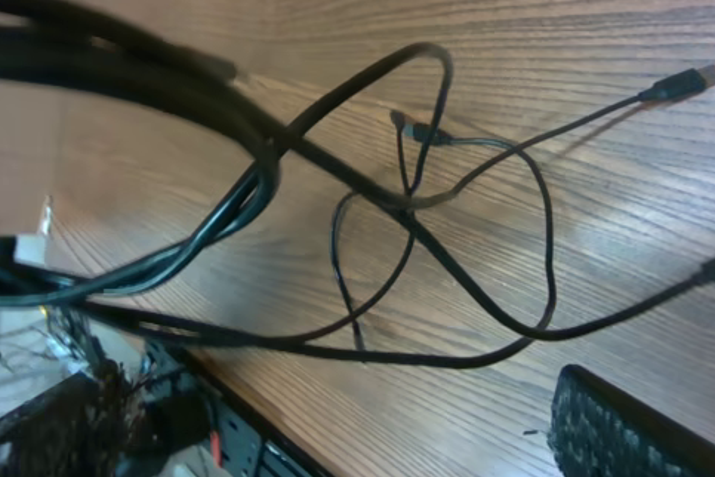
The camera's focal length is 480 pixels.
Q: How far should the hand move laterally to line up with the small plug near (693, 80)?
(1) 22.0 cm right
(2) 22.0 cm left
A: 1
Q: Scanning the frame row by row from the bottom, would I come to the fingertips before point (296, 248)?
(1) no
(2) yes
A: 2
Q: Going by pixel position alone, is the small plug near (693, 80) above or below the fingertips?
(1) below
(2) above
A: 2
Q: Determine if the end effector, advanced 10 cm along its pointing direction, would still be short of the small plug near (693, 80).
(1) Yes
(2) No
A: 1
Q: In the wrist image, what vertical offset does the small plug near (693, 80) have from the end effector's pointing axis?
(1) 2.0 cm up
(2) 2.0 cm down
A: 1
